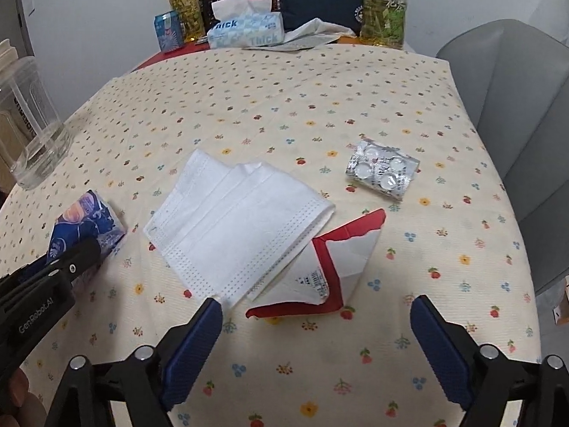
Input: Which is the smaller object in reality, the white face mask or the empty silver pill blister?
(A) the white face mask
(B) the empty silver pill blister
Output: B
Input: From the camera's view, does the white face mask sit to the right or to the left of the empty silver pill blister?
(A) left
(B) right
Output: A
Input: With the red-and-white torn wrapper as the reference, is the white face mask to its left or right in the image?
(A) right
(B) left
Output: B
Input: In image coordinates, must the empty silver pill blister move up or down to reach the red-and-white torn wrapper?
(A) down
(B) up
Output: A
